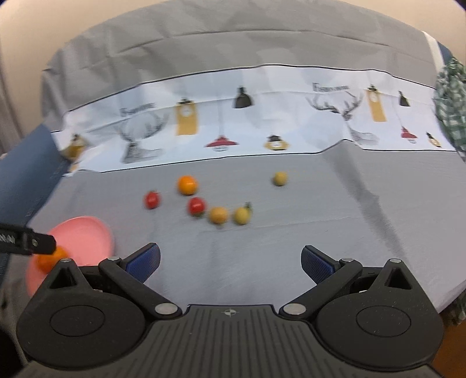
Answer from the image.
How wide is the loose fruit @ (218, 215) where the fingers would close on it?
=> 0.032 meters
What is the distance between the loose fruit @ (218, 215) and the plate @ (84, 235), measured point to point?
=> 0.257 meters
